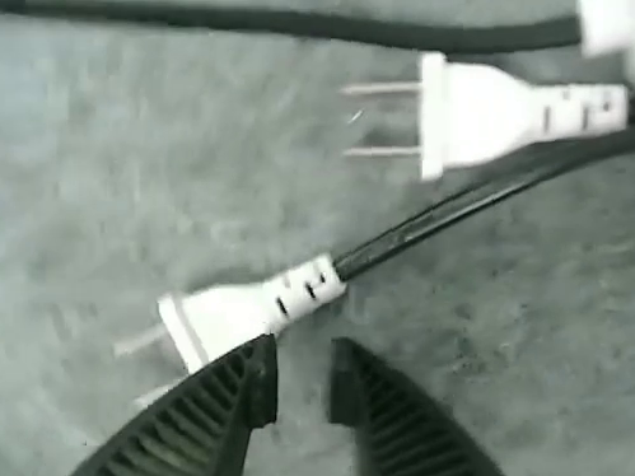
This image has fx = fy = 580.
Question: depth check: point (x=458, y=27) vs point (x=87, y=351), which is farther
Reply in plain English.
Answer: Point (x=87, y=351) sits farther back.

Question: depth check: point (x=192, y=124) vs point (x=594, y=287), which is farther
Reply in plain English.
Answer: Point (x=192, y=124) sits farther back.

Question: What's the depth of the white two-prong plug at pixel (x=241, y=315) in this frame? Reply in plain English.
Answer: It's 133 millimeters away.

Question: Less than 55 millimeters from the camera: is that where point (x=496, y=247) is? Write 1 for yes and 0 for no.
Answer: 0

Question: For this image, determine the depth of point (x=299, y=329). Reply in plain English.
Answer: Somewhere near 142 millimeters.

